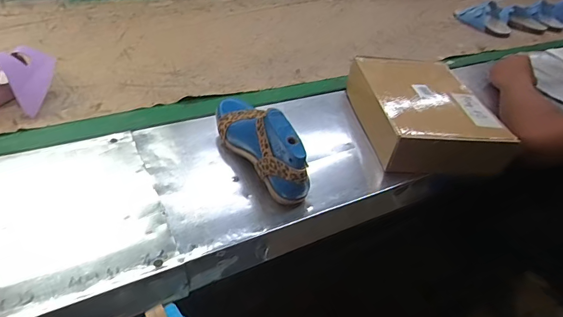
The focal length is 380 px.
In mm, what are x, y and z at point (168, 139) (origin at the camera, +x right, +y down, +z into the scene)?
(-192, -31, 647)

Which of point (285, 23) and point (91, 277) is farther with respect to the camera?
point (285, 23)

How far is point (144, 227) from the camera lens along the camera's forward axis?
492 millimetres

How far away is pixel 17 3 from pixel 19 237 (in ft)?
3.01

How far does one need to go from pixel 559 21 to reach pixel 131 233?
1813 mm

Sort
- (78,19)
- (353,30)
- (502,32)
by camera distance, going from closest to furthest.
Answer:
(78,19) → (353,30) → (502,32)

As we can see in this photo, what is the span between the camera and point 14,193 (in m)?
0.53

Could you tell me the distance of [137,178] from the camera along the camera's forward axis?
0.56 m

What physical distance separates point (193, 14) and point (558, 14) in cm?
147.6

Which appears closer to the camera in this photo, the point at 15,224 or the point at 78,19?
the point at 15,224

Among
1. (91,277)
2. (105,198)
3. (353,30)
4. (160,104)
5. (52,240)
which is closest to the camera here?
(91,277)

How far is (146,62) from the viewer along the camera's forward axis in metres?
0.85

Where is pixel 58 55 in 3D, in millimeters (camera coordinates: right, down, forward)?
(-494, -229, 848)

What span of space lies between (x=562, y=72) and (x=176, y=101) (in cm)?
104.4

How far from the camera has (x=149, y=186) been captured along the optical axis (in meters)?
0.55

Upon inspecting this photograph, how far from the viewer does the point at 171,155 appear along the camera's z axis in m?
0.62

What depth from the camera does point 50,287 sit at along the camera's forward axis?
1.359 ft

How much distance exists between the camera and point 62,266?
1.439 ft

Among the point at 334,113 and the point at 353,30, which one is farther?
the point at 353,30

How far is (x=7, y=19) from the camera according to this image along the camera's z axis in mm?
975

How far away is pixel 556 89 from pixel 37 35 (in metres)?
1.29

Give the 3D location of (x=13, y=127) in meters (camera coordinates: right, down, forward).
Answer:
(-0.448, -0.051, 0.638)

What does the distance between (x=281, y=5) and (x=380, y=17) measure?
1.153 ft
